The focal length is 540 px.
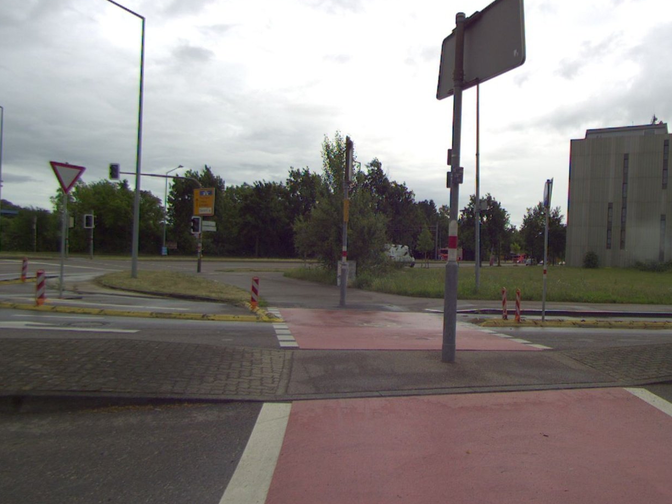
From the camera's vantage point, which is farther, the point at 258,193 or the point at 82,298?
the point at 258,193

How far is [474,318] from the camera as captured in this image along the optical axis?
1132 cm

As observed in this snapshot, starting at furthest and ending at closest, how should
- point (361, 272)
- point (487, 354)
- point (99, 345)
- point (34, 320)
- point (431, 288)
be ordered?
1. point (361, 272)
2. point (431, 288)
3. point (34, 320)
4. point (487, 354)
5. point (99, 345)

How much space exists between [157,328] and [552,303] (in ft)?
37.5

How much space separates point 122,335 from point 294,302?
671cm

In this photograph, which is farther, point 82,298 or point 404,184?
point 404,184

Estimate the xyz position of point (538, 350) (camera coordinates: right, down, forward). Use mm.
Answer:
(2843, 1318, 7311)

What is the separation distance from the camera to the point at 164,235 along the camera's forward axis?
71907 mm

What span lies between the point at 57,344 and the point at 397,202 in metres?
48.0

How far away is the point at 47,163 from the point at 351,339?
32.5ft

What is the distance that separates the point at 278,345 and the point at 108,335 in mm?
2005

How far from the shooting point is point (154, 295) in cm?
1551

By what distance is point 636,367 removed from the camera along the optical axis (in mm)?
6189

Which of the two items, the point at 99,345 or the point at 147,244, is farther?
the point at 147,244

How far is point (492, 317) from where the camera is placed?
1126cm

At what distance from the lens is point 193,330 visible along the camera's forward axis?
8.31 m

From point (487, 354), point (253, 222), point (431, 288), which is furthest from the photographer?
point (253, 222)

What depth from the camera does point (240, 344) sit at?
22.8ft

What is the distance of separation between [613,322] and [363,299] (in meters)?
6.68

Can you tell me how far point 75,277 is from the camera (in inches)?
748

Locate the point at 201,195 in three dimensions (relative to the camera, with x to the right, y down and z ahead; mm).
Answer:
(-7659, -3101, 31936)

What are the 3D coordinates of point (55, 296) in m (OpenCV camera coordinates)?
(-6.46, 0.99, 13.22)

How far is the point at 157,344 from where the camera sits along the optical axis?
6443mm
